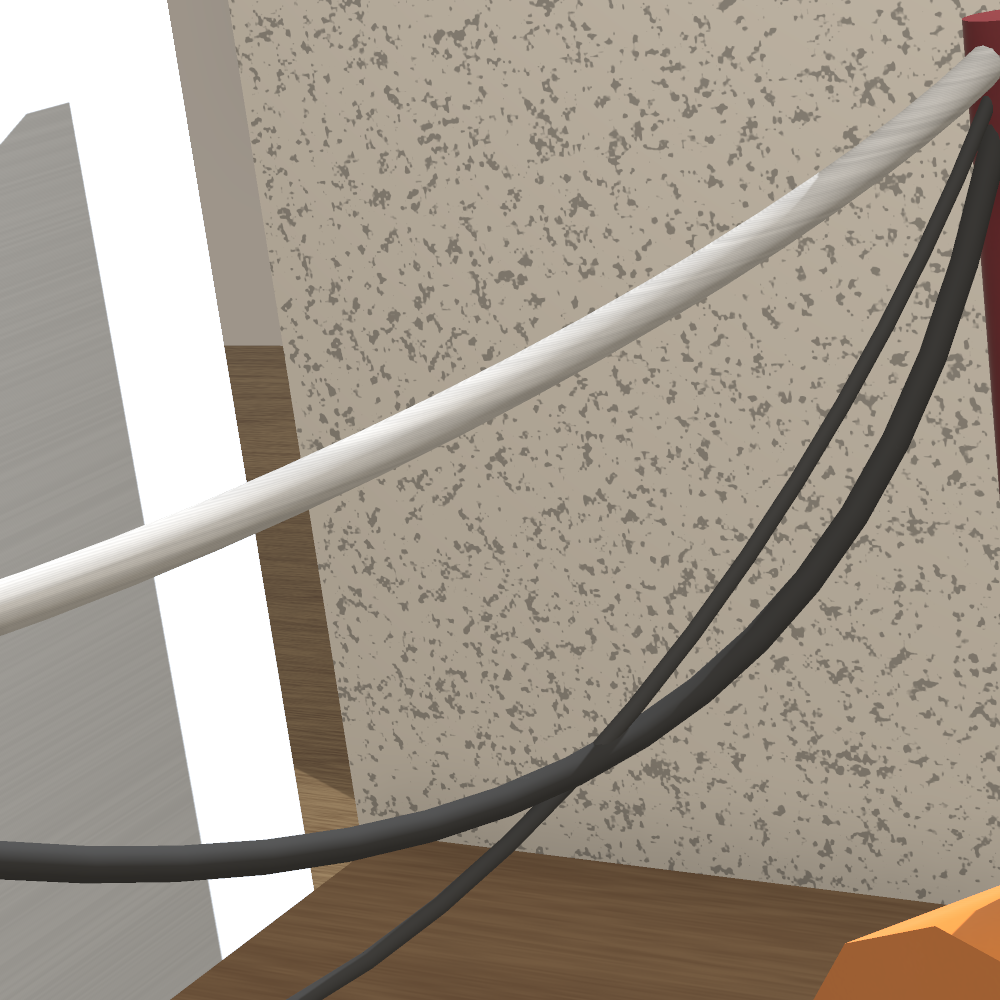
- the spot at pixel [14, 865] depth (from camera): 391 millimeters
- the spot at pixel [429, 438] vs the spot at pixel [309, 593] nearer camera: the spot at pixel [429, 438]
- depth order the spot at pixel [598, 76] vs the spot at pixel [609, 326] - farther: the spot at pixel [598, 76]
- 3D distance between the spot at pixel [598, 76] and the spot at pixel [309, 593]: 3251 millimeters
